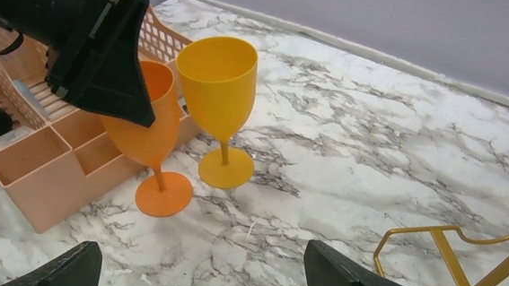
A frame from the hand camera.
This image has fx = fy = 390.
Gripper shoves the orange disc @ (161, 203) sideways, camera view: which way does it go, right or left?
left
Looking through the wrist camera, on which side of the gripper would you not find the orange disc: left or right?
right
